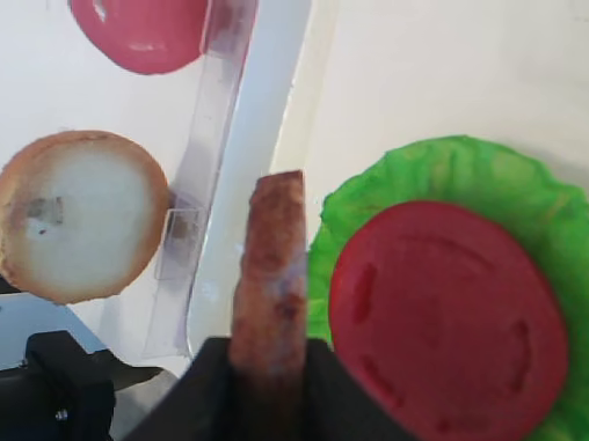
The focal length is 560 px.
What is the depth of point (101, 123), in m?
0.388
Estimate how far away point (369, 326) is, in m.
0.205
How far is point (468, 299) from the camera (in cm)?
17.8
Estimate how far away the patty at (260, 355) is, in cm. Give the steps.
Actual size ~ 1.4 cm
Opposite edges: (228, 355), (305, 356)
Size in the image = sqrt((305 - 228)**2 + (356 - 355)**2) = 77 px
Distance from the camera = focal length * actual size / size in the image = 560 * 1.4 / 77 = 10.2 cm
